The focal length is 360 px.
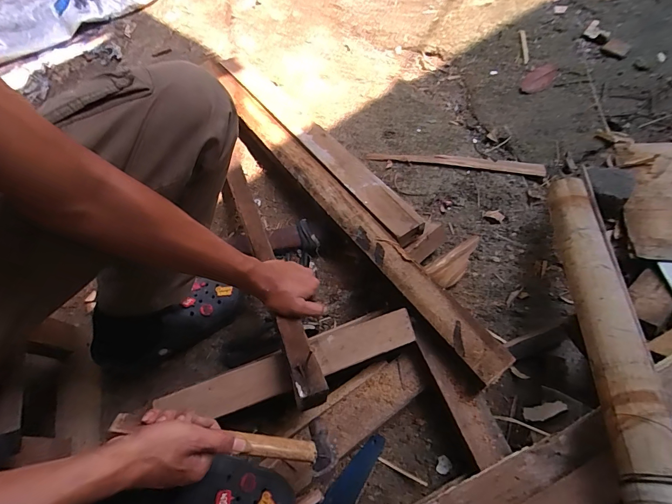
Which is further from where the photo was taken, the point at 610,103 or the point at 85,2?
the point at 85,2

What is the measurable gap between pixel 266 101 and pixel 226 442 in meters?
0.76

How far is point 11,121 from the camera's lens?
24.1 cm

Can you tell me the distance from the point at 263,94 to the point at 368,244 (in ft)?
1.71

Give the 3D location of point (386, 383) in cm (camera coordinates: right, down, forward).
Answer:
(8.0, 20.9, 57.4)

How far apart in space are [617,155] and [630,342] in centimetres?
54.8

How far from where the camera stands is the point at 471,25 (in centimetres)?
105.5

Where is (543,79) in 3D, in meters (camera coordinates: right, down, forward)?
(0.535, -0.444, 0.929)

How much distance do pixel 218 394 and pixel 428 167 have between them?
0.62m

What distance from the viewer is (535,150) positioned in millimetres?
835

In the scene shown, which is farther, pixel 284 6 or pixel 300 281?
pixel 284 6

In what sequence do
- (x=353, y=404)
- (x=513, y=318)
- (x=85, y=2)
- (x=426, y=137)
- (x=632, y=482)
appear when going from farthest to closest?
(x=85, y=2)
(x=426, y=137)
(x=513, y=318)
(x=353, y=404)
(x=632, y=482)

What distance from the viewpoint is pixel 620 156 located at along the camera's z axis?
0.79 meters

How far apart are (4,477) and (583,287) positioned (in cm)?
66.9

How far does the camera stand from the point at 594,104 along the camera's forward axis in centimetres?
88.1

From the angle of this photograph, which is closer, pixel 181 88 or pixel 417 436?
pixel 181 88

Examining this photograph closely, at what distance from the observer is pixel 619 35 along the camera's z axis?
1.00 metres

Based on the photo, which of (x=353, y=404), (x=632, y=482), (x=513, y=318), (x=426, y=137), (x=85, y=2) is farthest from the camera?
(x=85, y=2)

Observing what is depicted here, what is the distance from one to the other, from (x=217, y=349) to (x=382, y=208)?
39.7 centimetres

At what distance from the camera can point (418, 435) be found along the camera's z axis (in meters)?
0.57

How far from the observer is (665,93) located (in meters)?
0.88

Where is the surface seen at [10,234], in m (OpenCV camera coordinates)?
(-0.317, -0.017, 0.352)

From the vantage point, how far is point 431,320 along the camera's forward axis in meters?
0.55
